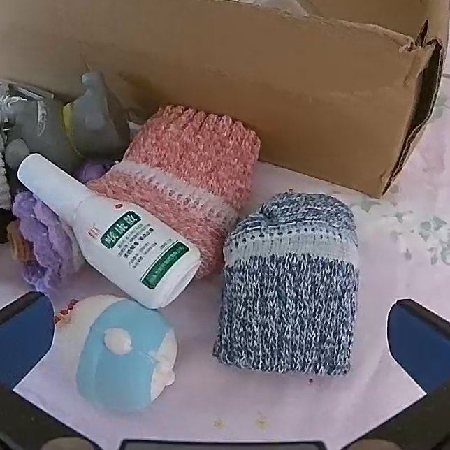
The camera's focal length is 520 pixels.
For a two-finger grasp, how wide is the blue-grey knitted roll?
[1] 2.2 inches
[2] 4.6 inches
1

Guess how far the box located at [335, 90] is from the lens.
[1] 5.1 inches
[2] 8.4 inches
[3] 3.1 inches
2

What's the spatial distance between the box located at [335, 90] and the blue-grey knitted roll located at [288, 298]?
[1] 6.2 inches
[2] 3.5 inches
2

